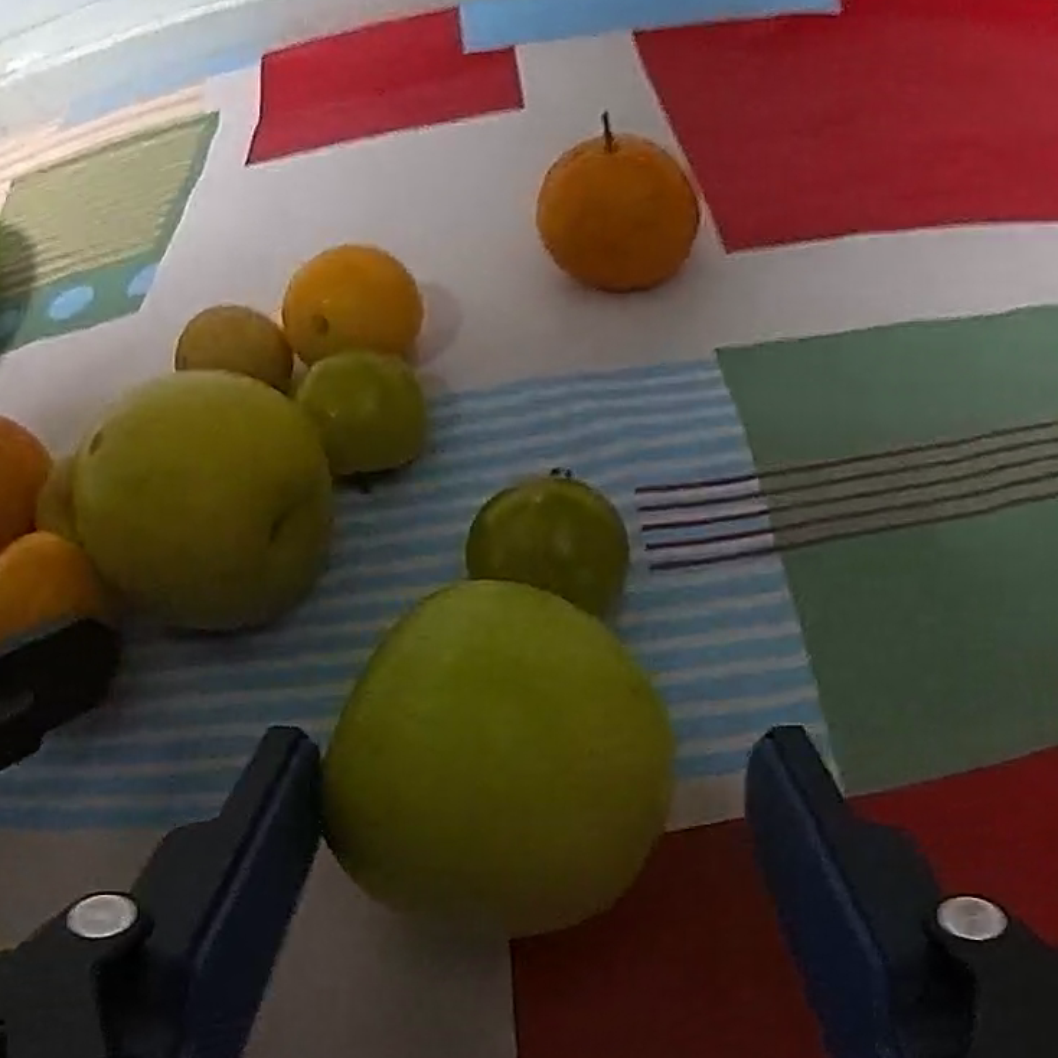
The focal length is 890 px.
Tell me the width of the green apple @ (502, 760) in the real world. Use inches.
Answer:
approximately 1.7 inches
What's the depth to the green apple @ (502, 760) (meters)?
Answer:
approximately 0.101 meters
